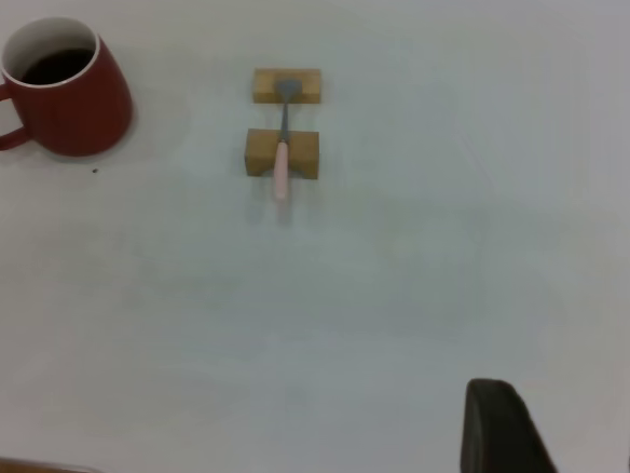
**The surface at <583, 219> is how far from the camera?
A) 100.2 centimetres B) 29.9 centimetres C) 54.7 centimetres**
C) 54.7 centimetres

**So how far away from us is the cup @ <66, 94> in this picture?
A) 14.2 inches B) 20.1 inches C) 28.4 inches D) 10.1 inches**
B) 20.1 inches

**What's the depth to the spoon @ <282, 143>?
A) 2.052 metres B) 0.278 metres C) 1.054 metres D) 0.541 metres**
D) 0.541 metres

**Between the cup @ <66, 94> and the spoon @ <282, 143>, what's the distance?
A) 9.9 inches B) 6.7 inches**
B) 6.7 inches

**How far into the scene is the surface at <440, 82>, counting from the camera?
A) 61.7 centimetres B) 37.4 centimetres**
A) 61.7 centimetres

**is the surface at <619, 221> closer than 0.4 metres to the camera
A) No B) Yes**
A) No

